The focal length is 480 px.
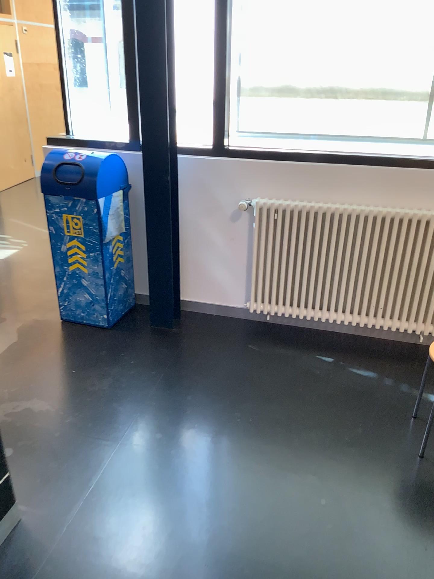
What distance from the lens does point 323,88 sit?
274 centimetres

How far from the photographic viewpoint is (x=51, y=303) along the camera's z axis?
11.1 feet

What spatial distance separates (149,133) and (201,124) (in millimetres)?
408

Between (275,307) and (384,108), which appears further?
(275,307)

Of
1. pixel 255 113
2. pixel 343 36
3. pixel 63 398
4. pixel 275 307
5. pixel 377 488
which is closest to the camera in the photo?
pixel 377 488

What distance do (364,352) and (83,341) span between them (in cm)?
171

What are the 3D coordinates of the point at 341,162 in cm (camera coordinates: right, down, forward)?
(71, -68, 272)

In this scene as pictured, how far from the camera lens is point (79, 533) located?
68.5 inches

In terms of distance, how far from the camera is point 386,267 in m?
2.80

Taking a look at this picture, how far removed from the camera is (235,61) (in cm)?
280

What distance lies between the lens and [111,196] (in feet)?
9.64

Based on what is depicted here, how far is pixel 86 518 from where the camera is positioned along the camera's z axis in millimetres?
1800

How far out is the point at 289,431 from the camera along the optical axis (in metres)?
2.25

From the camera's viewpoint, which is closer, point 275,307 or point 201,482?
point 201,482

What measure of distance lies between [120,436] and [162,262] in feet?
3.65

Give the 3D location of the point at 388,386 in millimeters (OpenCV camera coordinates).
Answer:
(925, 554, 2576)

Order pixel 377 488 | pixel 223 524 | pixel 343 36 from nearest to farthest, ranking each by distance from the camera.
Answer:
1. pixel 223 524
2. pixel 377 488
3. pixel 343 36

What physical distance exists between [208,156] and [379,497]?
6.64 feet

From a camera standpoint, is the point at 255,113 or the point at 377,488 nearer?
the point at 377,488

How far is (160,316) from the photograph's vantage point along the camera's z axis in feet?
10.1

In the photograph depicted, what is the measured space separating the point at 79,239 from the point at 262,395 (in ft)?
4.61

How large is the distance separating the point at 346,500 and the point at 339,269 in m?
1.39

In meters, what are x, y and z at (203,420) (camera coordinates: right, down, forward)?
(-0.06, 0.66, 2.31)
